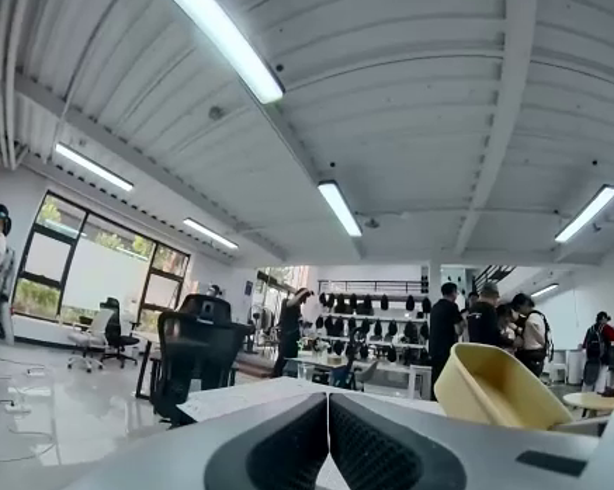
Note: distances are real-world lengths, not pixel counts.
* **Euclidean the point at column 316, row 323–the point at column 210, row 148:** 325.9 centimetres
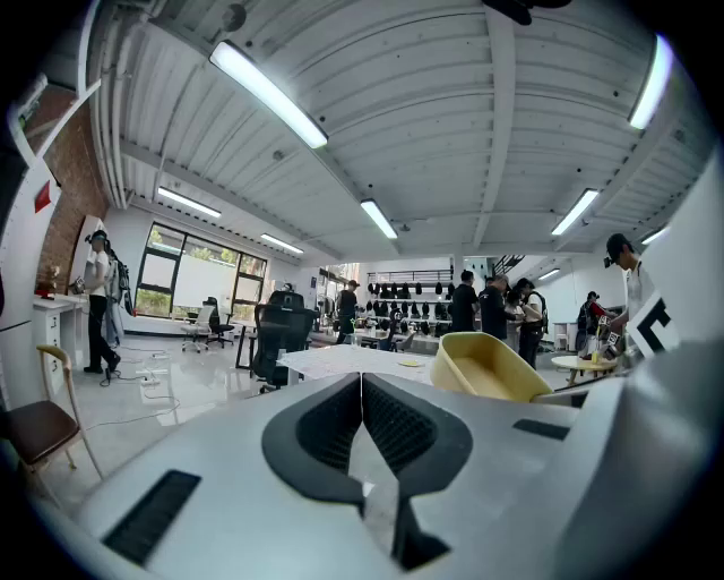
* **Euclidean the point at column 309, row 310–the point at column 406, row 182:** 224.0 centimetres
